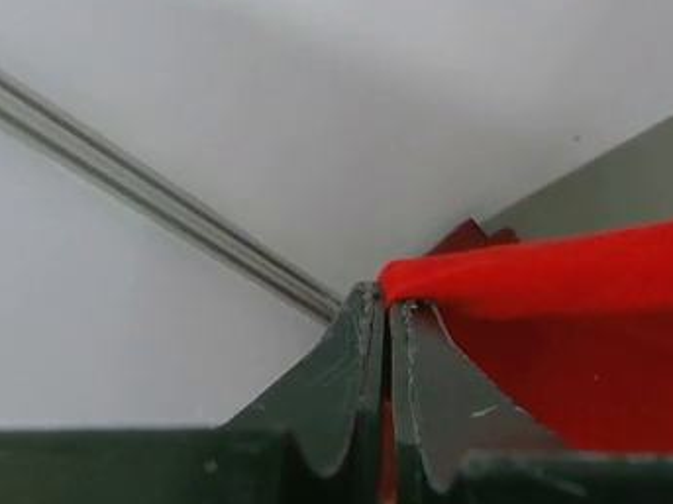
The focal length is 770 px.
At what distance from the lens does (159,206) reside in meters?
0.73

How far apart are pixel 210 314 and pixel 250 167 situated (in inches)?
5.76

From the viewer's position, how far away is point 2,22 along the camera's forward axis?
60.4 cm

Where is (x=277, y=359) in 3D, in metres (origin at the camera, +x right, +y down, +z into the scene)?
(-0.060, 0.110, 0.805)

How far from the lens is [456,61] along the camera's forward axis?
0.67m

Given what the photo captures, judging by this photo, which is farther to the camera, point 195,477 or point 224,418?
point 224,418

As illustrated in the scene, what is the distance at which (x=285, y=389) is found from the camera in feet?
0.31

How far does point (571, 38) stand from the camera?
654 mm

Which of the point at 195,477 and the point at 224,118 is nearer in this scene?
the point at 195,477

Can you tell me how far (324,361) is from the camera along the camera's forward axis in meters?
0.10

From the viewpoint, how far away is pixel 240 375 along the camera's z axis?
2.451 ft

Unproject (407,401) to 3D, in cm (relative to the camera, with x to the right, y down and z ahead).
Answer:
(0.8, 1.7, 8.9)

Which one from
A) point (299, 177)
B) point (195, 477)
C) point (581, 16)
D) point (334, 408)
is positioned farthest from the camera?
point (299, 177)

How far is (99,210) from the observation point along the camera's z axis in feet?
2.25

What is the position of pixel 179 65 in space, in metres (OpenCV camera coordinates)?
(-0.133, -0.159, 0.651)

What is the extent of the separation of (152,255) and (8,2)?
246mm

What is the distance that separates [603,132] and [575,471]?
76.4 cm

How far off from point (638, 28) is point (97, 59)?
1.536ft

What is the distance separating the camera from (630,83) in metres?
0.70

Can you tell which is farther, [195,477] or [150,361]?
[150,361]

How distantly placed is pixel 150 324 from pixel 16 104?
213 millimetres

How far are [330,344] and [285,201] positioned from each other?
2.242ft

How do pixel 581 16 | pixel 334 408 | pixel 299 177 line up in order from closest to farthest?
1. pixel 334 408
2. pixel 581 16
3. pixel 299 177
